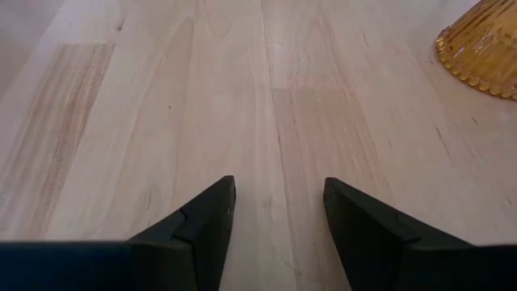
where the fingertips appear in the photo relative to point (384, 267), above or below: Above
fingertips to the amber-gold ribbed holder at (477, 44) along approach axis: 65 millimeters
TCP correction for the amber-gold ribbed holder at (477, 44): Right 115 millimeters, then up 57 millimeters
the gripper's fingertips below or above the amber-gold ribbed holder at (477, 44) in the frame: Below
